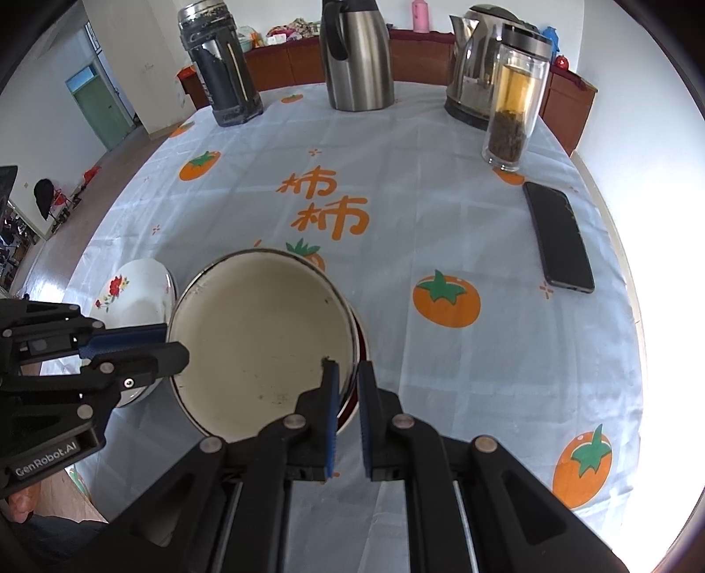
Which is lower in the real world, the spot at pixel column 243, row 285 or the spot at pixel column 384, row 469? It's the spot at pixel column 243, row 285.
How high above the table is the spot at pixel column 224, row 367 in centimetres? Its height is 7.3 cm.
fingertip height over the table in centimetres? I'd estimate 8.9 cm.
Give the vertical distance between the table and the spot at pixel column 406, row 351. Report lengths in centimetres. Its height is 0.0 cm.
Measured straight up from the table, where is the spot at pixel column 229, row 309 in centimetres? It's 8.6 cm up.
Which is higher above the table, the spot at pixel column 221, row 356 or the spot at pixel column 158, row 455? It's the spot at pixel column 221, row 356.
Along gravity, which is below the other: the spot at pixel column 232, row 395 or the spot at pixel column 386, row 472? It's the spot at pixel column 232, row 395.
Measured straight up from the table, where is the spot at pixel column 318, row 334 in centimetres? Its height is 6.8 cm.
